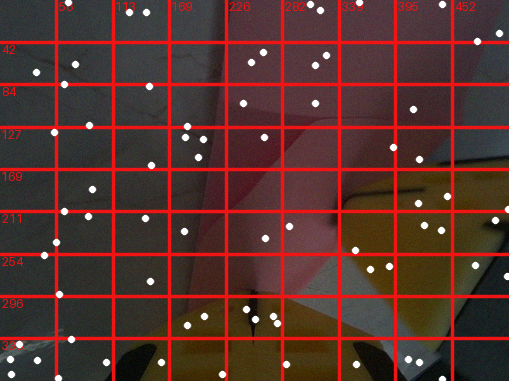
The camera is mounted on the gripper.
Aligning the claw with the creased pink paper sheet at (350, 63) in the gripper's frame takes 0.024 meters right and 0.067 meters up.
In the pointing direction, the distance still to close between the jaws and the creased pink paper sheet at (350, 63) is 0.013 meters.
